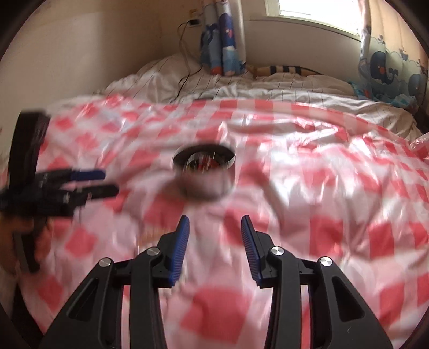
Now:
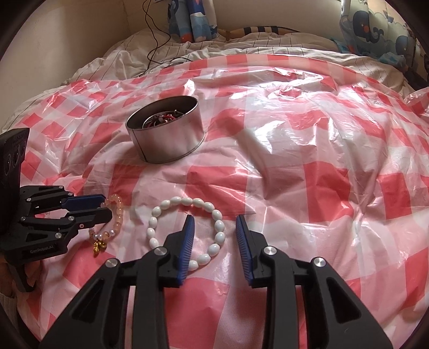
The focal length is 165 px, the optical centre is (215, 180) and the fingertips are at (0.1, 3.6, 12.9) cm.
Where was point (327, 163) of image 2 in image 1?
[328, 217]
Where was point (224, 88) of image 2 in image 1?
[252, 136]
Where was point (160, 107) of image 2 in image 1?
[200, 148]
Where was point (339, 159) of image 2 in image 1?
[338, 213]
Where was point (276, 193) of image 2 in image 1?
[288, 237]
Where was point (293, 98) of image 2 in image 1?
[309, 153]
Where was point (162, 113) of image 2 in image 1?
[201, 153]
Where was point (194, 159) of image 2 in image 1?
[228, 203]
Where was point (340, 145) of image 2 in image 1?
[340, 201]
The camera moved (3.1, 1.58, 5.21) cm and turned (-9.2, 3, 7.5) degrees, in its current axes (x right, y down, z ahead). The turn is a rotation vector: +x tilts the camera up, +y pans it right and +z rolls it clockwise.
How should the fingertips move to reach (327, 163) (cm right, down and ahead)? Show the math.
Same point in image 1: (328, 217)
Lens distortion: too large to triangulate
Estimated depth ≈ 13.2 cm
Right of the camera ≈ 10.8 cm
Down from the camera ≈ -1.7 cm
Offset = (right, down, depth) - fingertips = (10.8, -1.7, 13.2) - (0.1, 3.6, 12.9) = (10.7, -5.3, 0.3) cm
Would closing now pinch that exact spot? no
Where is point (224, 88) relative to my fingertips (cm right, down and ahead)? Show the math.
Same point in image 1: (252, 136)
Lens distortion: too large to triangulate
Estimated depth ≈ 28.4 cm
Right of the camera ≈ 1.7 cm
Down from the camera ≈ -17.6 cm
Offset = (right, down, depth) - fingertips = (1.7, -17.6, 28.4) - (0.1, 3.6, 12.9) = (1.6, -21.2, 15.5) cm
Would closing now pinch that exact spot? no
